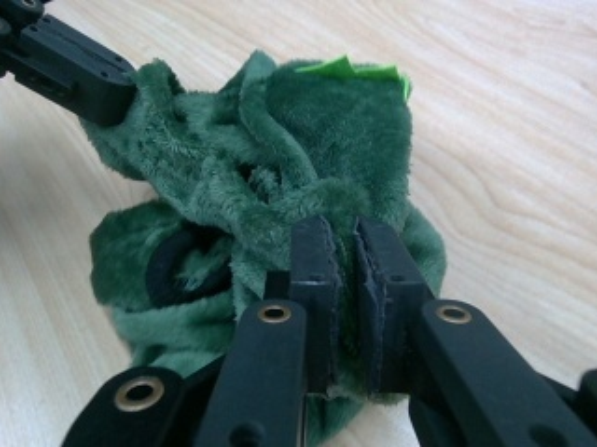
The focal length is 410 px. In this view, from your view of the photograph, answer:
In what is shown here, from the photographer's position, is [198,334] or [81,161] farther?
[81,161]

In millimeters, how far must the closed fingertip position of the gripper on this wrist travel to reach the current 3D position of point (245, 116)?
59

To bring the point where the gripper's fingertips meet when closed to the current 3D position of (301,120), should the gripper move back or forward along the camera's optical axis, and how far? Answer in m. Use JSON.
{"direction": "forward", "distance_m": 0.021}

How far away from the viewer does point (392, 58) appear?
276 mm

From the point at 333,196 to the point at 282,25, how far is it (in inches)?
10.66

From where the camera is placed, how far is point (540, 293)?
0.552ft

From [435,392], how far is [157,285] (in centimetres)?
11.2

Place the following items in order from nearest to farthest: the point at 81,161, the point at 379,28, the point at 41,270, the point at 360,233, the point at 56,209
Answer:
1. the point at 360,233
2. the point at 41,270
3. the point at 56,209
4. the point at 81,161
5. the point at 379,28

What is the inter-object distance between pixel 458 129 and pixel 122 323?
0.197 metres

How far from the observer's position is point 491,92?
243 mm

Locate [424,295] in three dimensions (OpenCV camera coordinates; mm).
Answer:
(23, 13, 75)

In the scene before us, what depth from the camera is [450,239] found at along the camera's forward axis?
0.620ft

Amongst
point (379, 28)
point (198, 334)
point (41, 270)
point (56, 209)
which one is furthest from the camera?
point (379, 28)

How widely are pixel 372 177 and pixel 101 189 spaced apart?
0.195 m

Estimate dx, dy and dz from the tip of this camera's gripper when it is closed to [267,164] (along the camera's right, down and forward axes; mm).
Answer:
(-20, -25, 18)

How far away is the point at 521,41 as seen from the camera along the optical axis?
267 mm

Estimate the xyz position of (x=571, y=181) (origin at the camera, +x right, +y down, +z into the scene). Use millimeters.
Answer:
(136, -21, 198)

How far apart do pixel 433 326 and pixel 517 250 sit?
138 mm

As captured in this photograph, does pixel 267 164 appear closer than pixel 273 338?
No

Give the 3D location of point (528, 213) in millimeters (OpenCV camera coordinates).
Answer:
(110, -5, 191)

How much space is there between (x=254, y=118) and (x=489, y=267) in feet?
0.397

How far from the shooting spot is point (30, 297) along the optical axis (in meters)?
0.206

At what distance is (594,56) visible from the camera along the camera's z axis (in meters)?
0.249

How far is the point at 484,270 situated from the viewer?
0.178 m

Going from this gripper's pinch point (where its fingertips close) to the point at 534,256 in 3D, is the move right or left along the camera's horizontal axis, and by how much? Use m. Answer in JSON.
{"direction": "right", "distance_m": 0.095}

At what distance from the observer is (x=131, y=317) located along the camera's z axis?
147 mm

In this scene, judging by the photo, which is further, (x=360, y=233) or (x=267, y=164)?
(x=267, y=164)
